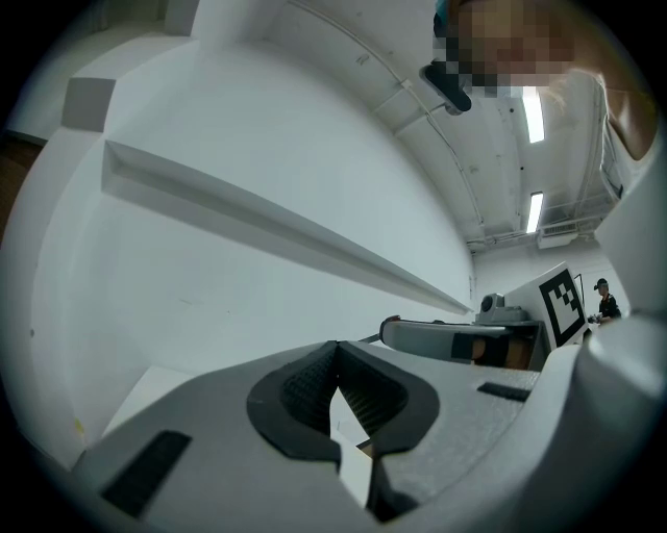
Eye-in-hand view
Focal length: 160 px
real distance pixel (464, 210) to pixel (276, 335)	140 inches
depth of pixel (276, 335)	26 inches
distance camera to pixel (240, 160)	20 inches
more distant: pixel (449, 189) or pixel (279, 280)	pixel (449, 189)
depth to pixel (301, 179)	26 inches
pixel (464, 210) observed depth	96 inches
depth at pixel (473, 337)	3 inches
